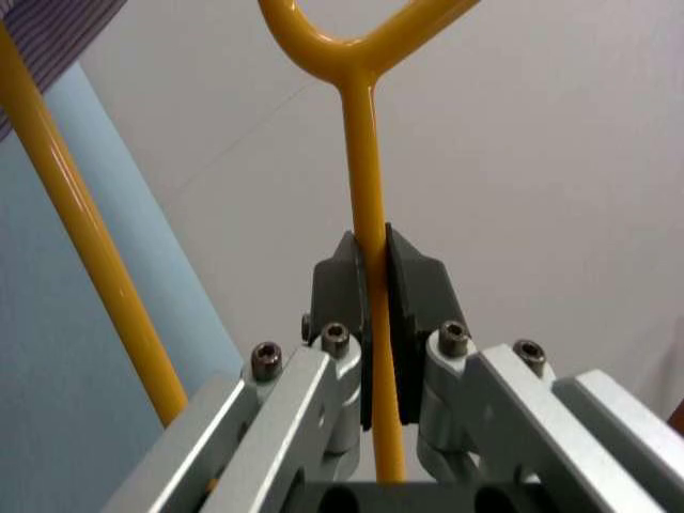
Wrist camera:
40 cm: is the spot at pixel (x=410, y=154) farther than that from the camera? True or false? true
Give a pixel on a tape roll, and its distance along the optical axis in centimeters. tape roll not found
From where this photo was taken, how far away is the spot at pixel (x=518, y=137)? 62 cm
